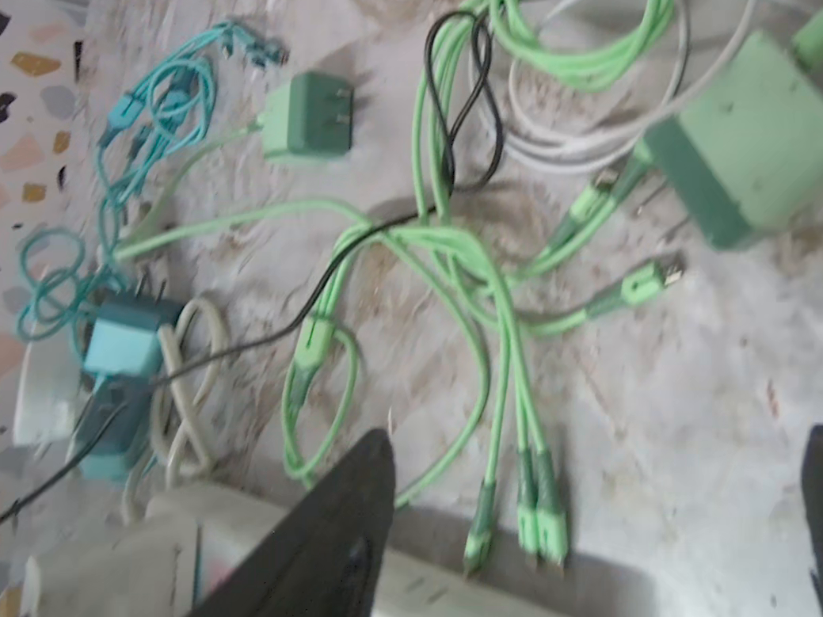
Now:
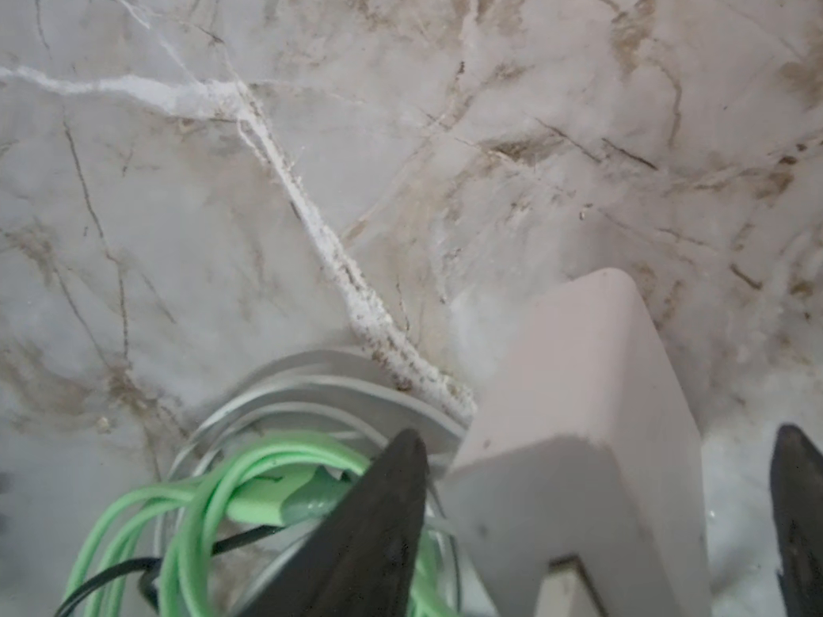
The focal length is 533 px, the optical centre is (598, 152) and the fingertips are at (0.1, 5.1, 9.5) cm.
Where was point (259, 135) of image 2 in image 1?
out of view
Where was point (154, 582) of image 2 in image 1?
[484, 19]
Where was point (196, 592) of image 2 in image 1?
[516, 12]
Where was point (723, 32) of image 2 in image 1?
out of view
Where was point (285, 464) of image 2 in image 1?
out of view
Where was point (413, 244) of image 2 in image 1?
out of view
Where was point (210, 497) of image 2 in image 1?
out of view
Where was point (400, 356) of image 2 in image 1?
out of view
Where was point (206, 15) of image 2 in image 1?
out of view
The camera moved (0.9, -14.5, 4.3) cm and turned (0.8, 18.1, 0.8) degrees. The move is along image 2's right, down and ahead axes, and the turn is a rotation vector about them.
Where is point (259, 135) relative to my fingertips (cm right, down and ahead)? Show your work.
Same point in image 1: out of view, so can't triangulate
Depth ≈ 18.1 cm
Right of the camera = (x - centre x) × depth / focal length = (259 - 598) × 18.1 / 533 = -11.5 cm
Down from the camera = (y - centre y) × depth / focal length = (135 - 152) × 18.1 / 533 = -0.6 cm
Offset = (right, down, depth) - fingertips = (-11.5, -0.6, 18.1) - (0.1, 5.1, 9.5) = (-11.6, -5.7, 8.6) cm
If I closed now, would that point be between the fingertips? no
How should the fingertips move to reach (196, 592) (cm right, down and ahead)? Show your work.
Same point in image 1: (516, 12)
Lens distortion: small
Without the rotation = (516, 12) rotated by (-0.8, -18.1, -0.8) degrees = (327, 8)
Disparity in y = 8 - 592 = -584 px
Pixels from centre = 8 - 152 = -144 px
Depth = (focal length × move down - pixels from centre × move ahead) / disparity = (533 × (-14.5) - (-144) × 4.3) / (-584) = (-7728.5 - (-619.2)) / (-584) = -7109.3 / (-584) = 12.2 cm
Right of the camera ≈ -9.3 cm
Down from the camera ≈ 9.4 cm
Offset = (right, down, depth) - fingertips = (-9.3, 9.4, 12.2) - (0.1, 5.1, 9.5) = (-9.4, 4.3, 2.7) cm
If I closed now, would that point be between the fingertips? no
